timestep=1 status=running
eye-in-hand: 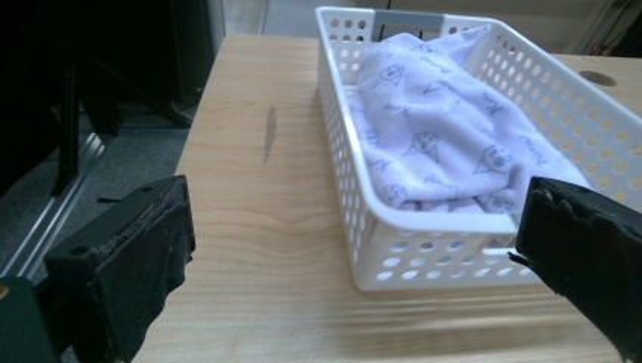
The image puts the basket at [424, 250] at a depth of 17 cm.
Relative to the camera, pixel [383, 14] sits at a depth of 35 cm.
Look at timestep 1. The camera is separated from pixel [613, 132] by 24 cm.
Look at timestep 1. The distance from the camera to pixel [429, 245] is 16 cm.
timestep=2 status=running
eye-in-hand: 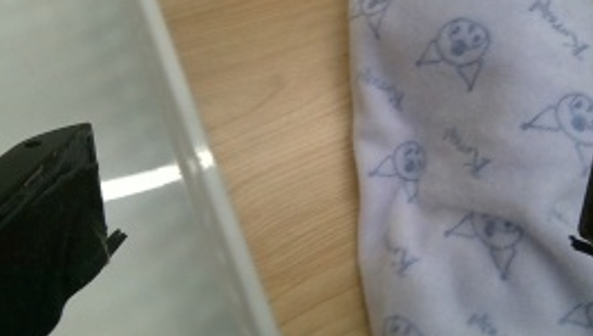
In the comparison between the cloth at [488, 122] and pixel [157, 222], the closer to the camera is the cloth at [488, 122].
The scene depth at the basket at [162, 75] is 16 cm.
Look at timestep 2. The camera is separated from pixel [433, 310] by 19 cm.
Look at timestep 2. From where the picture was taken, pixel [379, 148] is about 22 cm away.
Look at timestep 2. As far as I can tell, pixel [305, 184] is 23 cm from the camera.
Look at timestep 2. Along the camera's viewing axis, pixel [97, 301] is 21 cm out.
